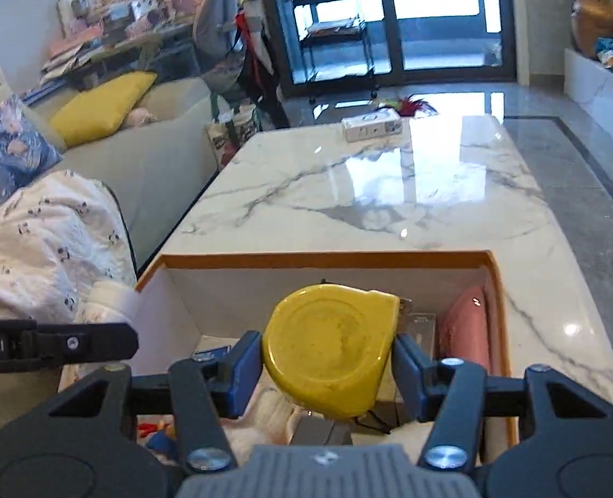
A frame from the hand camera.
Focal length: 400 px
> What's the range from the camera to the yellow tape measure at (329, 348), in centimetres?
About 13.7 cm.
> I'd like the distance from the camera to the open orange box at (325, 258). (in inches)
13.0 in or so.
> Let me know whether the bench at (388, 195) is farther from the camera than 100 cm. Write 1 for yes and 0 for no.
0
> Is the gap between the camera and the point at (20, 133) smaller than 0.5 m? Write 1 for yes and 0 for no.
0
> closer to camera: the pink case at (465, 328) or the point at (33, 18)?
The pink case at (465, 328) is closer.
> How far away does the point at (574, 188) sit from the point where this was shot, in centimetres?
Around 121.7 cm.
